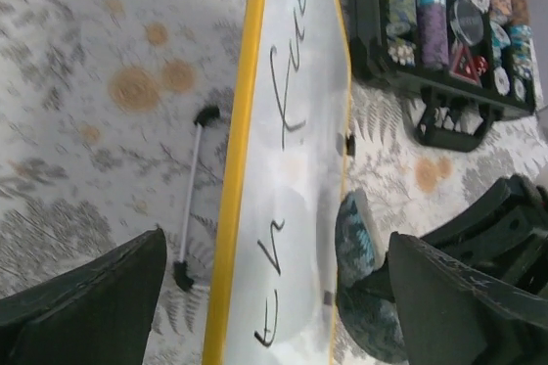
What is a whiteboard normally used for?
It is used for writing or drawing things that can be wiped off later.
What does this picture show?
A robot's wrist camera looks down at a yellow-edged whiteboard with black writing, held over a patterned tablecloth, with a black robotic hand holding a greyish cloth-like item and a dark container of small items nearby.
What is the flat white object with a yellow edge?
It is a small whiteboard.
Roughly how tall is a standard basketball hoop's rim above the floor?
About 3 metres (10 feet).
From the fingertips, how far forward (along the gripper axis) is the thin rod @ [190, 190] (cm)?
Looks like 14.6 cm.
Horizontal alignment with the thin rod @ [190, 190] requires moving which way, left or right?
Left, as far as I can tell.
